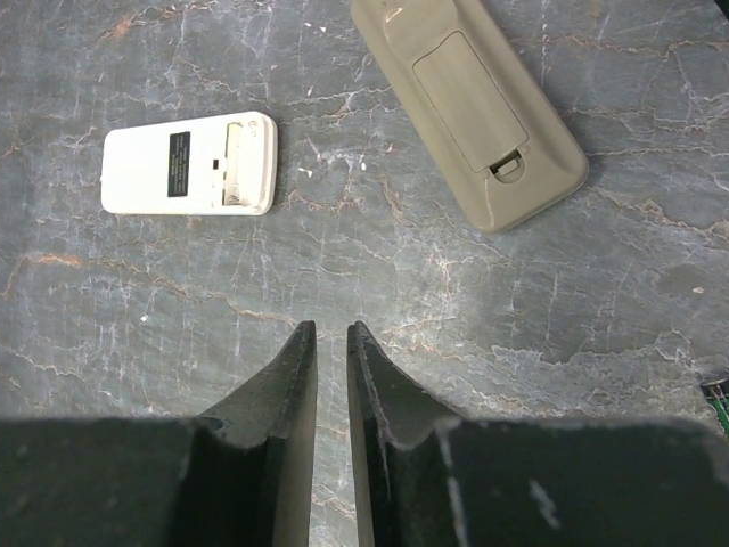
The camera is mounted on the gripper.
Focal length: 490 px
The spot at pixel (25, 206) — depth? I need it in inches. 14.8
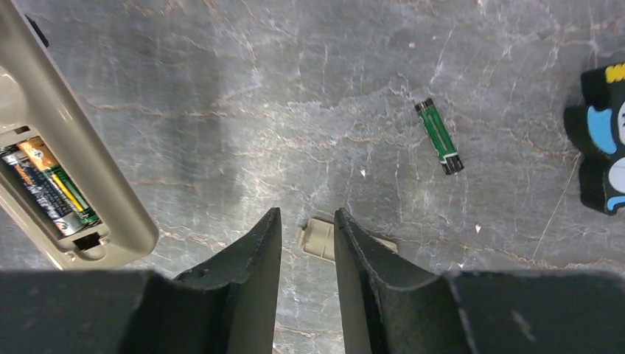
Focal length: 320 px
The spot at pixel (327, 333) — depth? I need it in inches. 8.3
